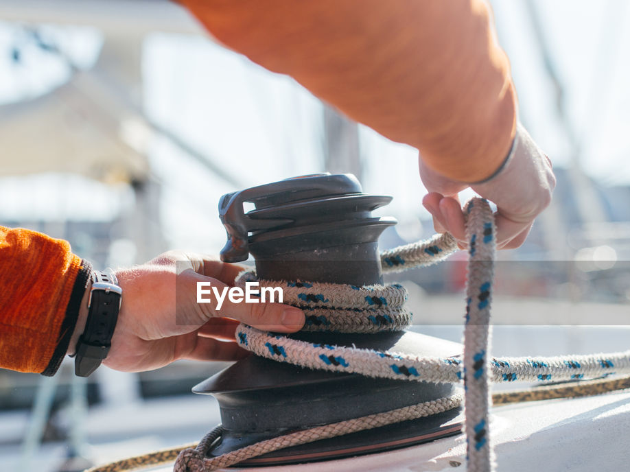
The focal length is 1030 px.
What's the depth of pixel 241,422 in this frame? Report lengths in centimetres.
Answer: 77.8
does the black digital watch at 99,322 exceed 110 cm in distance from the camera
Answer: no
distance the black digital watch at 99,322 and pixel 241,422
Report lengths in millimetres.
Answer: 139
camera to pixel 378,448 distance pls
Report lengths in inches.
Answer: 28.7
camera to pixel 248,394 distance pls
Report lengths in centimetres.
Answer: 76.3
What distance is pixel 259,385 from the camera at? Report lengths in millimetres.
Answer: 750
